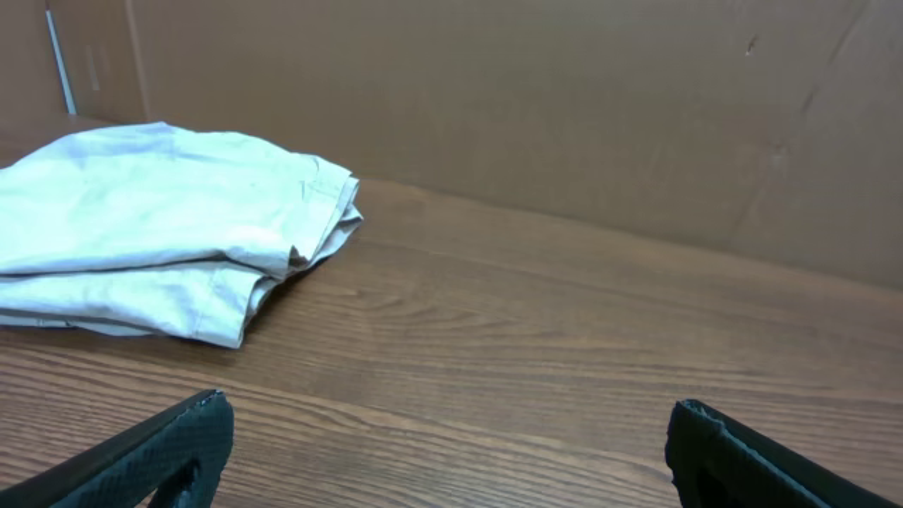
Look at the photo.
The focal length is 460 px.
lateral move to align with the white garment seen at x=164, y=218: left by 22.7 centimetres
the white garment distance from viewpoint: 35.8 centimetres
